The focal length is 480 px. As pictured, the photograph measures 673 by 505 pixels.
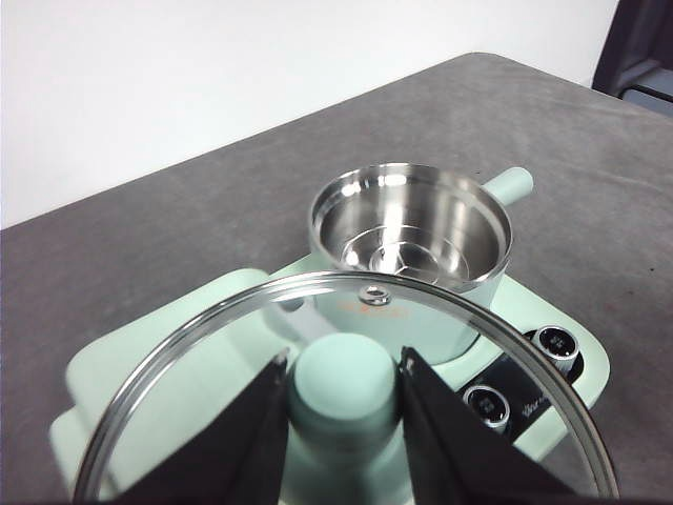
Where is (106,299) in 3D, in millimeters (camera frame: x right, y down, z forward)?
(-242, 47, 490)

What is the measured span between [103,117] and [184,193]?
0.416 ft

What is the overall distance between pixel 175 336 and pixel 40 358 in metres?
0.346

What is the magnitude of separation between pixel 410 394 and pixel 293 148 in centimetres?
64.4

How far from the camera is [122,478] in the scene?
280 mm

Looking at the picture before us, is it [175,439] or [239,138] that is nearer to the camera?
[175,439]

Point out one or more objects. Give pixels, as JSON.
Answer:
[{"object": "glass lid", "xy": [347, 390]}]

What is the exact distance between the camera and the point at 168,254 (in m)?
0.540

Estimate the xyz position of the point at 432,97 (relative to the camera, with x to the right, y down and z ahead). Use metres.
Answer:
(0.154, -0.271, 0.834)

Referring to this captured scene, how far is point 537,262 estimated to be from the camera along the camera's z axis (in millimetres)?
540

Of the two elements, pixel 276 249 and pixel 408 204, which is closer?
pixel 408 204

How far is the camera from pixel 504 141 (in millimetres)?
730

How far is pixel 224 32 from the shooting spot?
24.54 inches

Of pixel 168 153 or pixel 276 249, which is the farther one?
pixel 168 153

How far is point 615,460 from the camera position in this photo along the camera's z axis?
0.377m

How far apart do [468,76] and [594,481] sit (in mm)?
870

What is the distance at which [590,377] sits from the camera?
36.5 centimetres

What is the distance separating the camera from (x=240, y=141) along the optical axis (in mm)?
722
